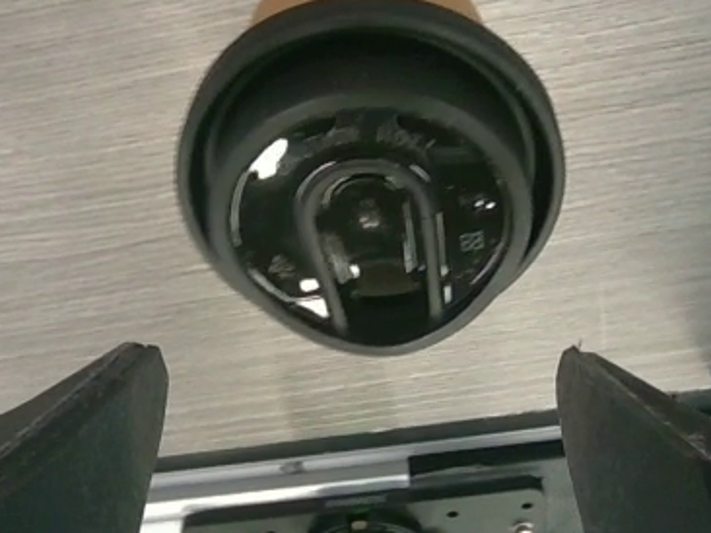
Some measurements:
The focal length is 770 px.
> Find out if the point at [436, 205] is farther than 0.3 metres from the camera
Nope
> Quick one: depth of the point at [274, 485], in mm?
I'd say 407 millimetres.
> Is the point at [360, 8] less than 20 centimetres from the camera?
Yep
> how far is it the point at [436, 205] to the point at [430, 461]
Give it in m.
Roughly 0.271 metres in a straight line.
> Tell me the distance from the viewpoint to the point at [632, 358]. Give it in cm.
Around 34.6 centimetres.
